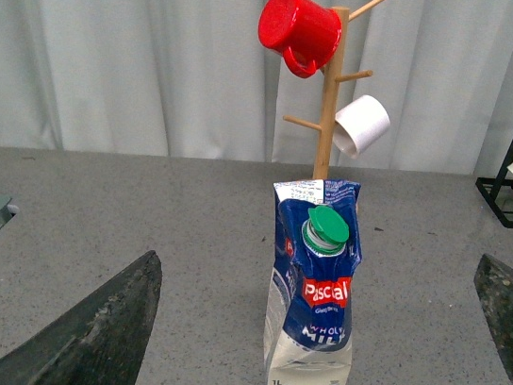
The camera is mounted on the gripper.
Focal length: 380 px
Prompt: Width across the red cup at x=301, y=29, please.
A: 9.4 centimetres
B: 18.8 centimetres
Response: A

